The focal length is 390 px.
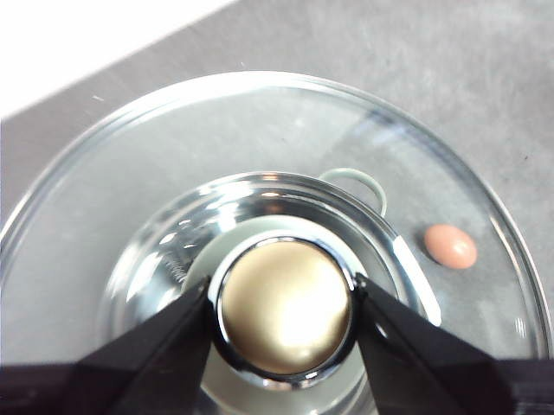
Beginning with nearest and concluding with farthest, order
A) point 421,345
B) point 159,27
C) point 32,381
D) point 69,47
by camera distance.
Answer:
point 32,381, point 421,345, point 69,47, point 159,27

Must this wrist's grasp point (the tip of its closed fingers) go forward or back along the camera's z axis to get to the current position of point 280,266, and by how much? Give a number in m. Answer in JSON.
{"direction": "back", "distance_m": 0.022}

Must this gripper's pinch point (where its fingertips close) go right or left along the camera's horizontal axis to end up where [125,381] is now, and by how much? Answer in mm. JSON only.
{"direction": "left", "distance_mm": 27}

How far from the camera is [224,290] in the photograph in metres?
0.110

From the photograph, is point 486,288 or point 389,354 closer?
point 389,354

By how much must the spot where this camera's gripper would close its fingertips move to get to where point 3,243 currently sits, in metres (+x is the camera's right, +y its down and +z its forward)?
(-0.121, -0.011, 0.038)

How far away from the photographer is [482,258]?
1.551 feet

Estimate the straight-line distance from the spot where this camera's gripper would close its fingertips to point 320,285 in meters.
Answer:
0.026

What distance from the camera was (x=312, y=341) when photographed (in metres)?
0.103

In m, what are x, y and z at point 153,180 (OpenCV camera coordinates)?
(-0.168, -0.036, 0.511)

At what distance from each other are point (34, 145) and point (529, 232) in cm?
65.3

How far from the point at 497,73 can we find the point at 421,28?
152 millimetres

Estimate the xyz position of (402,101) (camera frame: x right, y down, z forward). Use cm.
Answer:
(18.0, -16.0, 59.2)

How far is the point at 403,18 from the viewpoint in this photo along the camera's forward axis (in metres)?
0.698

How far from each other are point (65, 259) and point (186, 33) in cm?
42.3

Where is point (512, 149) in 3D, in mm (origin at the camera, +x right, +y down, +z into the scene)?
(319, -82, 549)

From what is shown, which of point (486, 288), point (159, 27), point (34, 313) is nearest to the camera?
point (34, 313)

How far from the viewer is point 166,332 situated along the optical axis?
0.091 meters

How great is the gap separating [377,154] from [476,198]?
34.8 centimetres

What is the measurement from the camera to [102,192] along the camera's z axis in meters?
0.508

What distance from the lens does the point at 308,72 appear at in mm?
621

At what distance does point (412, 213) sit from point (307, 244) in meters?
0.412

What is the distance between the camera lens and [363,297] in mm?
111

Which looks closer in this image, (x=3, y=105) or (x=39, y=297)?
(x=39, y=297)

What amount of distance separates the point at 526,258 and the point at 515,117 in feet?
1.578

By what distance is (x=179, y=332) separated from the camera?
0.092 m
